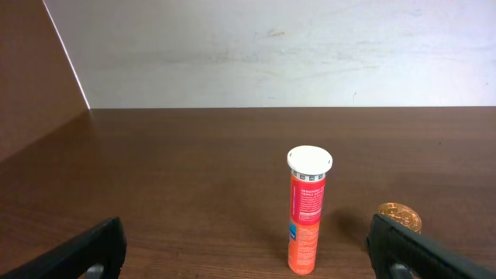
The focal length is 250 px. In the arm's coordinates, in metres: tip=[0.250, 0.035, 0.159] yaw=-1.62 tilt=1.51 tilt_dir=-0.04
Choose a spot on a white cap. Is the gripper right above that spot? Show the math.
White cap: pixel (308, 158)
Going straight down, the gripper lands: below the picture
Gap right in the picture: about 0.044 m
Gap up in the picture: about 0.092 m
Picture right, in the arm's axes = (cos(yaw), sin(yaw)) = (cos(-1.62), sin(-1.62)) = (-0.049, -0.999)
Picture up, in the arm's axes = (-sin(yaw), cos(yaw)) = (0.999, -0.049)
Move = gap right * picture right + gap up * picture up = 0.044 * (-0.049, -0.999) + 0.092 * (0.999, -0.049) = (0.090, -0.048) m
Goal = tip + move = (0.250, 0.035) + (0.090, -0.048) = (0.340, -0.013) m
Distance to move = sqrt(0.090^2 + (-0.048)^2) = 0.102 m
Lined up (within 0.02 m)? 0.102 >= 0.02, so no
